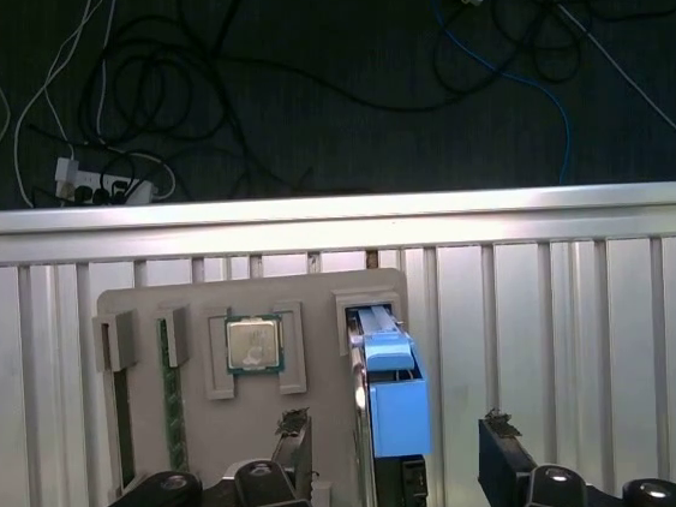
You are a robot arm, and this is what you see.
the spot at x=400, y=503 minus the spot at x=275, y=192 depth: -957 millimetres
